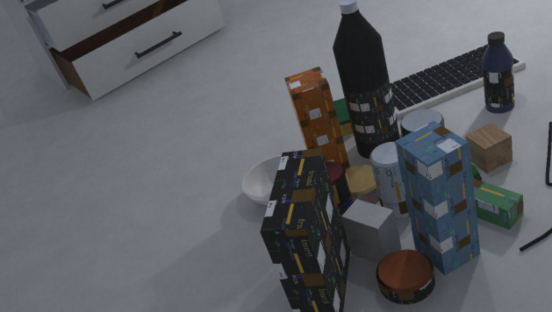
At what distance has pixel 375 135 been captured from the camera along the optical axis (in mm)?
1115

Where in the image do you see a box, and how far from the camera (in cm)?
[308,240], 74.2 cm

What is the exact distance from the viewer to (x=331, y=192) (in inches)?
34.87

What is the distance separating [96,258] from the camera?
1.148 m

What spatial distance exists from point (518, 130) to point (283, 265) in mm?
583

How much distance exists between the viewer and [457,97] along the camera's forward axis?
1239 millimetres

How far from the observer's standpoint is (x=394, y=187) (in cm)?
95.6

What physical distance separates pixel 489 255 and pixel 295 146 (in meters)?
0.502

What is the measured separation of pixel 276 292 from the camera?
946 millimetres

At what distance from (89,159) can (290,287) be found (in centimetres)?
83.7

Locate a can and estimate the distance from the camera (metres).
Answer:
[405, 277], 0.852 metres

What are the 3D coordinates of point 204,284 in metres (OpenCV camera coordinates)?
(-0.122, 0.221, 1.006)

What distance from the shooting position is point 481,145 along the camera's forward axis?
1.009 metres

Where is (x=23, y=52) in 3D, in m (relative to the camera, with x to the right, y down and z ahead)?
(-0.966, -0.397, 2.280)

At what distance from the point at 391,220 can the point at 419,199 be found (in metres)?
0.085

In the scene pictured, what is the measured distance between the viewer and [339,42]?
1.032m
